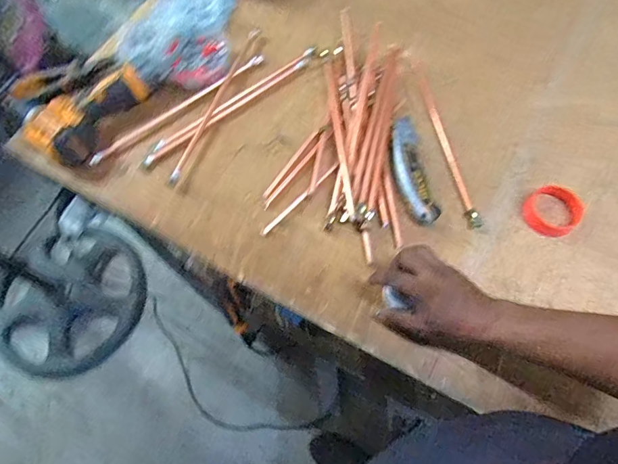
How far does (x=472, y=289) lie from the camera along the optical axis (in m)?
0.49

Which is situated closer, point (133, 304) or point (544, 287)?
point (544, 287)

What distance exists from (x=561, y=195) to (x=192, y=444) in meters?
1.10

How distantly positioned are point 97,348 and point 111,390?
136mm

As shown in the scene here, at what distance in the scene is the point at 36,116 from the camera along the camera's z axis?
610 millimetres

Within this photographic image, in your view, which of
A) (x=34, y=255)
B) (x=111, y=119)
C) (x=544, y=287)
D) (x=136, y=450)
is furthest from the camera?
(x=34, y=255)

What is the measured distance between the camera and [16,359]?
1.34m

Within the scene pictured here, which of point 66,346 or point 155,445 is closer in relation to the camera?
point 155,445

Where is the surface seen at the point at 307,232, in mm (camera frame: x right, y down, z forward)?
(-2, 0, 595)

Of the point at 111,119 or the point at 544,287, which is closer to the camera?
the point at 544,287

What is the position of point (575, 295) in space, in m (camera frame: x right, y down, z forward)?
(0.333, 0.080, 0.553)

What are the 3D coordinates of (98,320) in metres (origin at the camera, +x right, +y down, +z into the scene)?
(-0.643, 0.272, 1.351)

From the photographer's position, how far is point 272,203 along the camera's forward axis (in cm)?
61.1

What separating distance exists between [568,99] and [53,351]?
1.45 meters

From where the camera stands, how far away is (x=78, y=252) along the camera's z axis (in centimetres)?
136.3

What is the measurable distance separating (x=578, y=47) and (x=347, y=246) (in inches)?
20.63

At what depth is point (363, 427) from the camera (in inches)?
47.41

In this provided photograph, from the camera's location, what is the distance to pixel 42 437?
124.6cm

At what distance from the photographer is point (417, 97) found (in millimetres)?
669

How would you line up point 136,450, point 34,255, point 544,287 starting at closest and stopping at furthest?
point 544,287 < point 136,450 < point 34,255

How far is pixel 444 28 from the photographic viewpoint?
0.73 m

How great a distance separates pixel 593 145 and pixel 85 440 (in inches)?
54.61

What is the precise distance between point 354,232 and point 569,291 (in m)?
0.28
